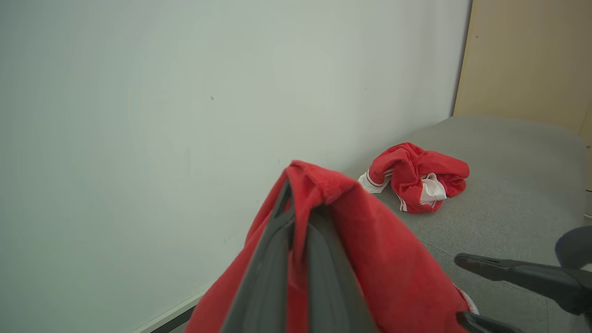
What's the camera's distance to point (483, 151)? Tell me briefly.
Around 687 mm.
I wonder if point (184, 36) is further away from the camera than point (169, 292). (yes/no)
no
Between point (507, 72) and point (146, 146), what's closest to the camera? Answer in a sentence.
Point (146, 146) is nearer the lens.
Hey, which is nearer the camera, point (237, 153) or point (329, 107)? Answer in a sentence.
Point (237, 153) is the nearer one.
